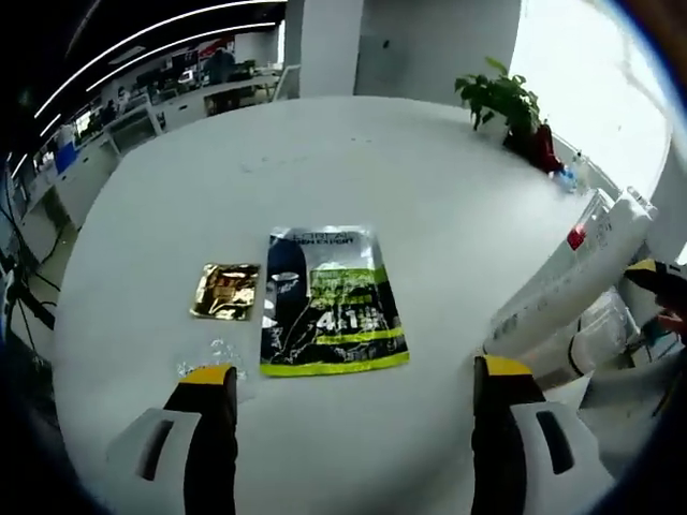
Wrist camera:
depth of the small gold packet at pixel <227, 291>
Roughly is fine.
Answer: 195 millimetres
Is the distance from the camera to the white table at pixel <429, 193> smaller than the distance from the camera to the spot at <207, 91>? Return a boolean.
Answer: True
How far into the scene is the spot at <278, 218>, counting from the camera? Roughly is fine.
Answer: 266 millimetres
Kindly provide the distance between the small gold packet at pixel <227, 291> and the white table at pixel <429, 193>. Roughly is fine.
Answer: 310 millimetres
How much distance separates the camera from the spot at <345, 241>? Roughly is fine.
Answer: 245 millimetres
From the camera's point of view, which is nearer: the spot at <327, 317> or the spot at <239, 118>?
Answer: The spot at <327, 317>
